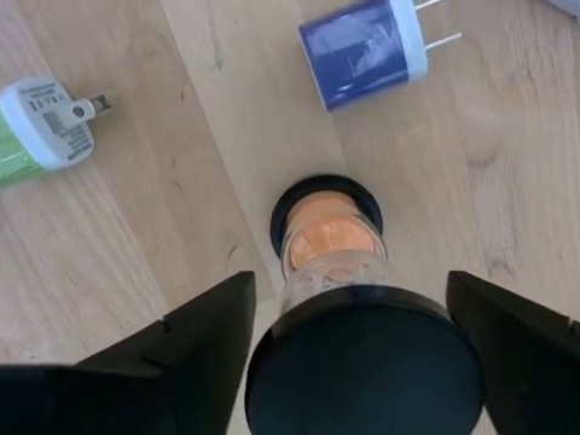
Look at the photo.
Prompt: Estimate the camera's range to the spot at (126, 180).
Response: 6.3 inches

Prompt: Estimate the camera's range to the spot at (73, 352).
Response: 7.5 inches

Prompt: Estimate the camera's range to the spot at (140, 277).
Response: 6.9 inches

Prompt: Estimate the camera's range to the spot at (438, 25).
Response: 5.5 inches

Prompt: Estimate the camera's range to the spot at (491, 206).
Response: 6.4 inches

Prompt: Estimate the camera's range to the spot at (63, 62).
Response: 5.8 inches

